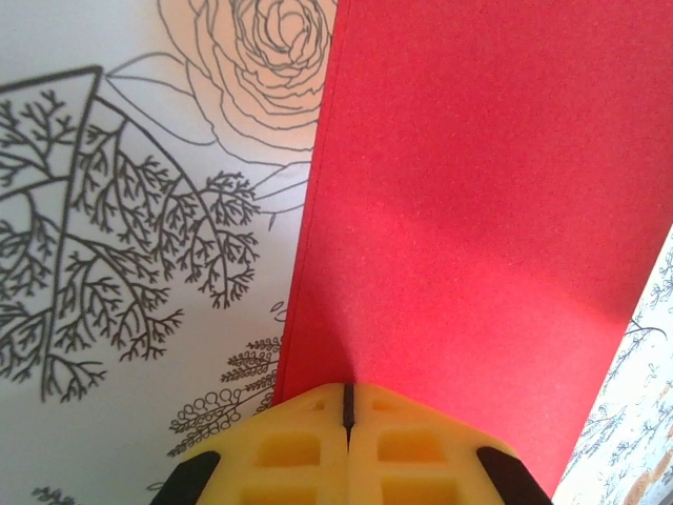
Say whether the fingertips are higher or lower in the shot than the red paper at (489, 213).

In the shot, the fingertips appear lower than the red paper at (489, 213).

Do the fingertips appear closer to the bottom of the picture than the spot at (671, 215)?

Yes.

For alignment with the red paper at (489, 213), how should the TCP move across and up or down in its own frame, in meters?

The sideways and vertical offset from the gripper's axis to the red paper at (489, 213) is 0.035 meters to the right and 0.037 meters up.

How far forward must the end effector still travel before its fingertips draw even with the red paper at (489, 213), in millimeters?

25 millimeters.

